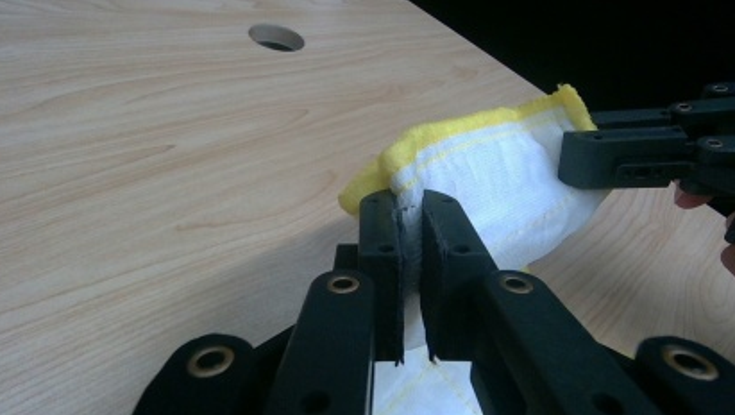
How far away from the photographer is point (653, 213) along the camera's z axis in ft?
1.085

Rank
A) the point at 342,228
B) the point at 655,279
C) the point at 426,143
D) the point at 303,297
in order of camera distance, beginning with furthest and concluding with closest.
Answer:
the point at 655,279 → the point at 342,228 → the point at 303,297 → the point at 426,143

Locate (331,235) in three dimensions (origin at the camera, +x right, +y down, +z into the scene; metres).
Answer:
(-0.020, 0.015, 0.214)

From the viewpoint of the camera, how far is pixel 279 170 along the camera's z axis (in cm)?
23.7

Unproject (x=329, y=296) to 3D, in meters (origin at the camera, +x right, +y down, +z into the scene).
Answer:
(-0.007, 0.016, 0.068)

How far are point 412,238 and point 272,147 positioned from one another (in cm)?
17.2

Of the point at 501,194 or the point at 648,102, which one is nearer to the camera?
the point at 501,194

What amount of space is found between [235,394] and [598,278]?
26.4cm

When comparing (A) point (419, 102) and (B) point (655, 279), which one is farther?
(A) point (419, 102)

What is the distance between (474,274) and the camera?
0.076 m

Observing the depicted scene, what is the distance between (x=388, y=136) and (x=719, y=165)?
19.7 cm

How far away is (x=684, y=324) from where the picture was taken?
0.808 ft

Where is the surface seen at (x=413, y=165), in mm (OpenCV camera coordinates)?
(13, -12, 108)

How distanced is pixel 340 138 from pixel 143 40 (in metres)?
0.168

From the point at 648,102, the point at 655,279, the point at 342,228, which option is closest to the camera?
the point at 342,228

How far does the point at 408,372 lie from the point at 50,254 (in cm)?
16.2

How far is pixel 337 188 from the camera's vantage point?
24.0 cm

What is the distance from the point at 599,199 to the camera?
0.546ft

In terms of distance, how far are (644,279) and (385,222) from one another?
0.261 metres

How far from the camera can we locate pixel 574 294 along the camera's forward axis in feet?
0.776

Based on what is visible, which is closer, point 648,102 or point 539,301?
point 539,301

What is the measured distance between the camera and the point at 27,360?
0.137 m

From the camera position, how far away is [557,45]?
50.5cm
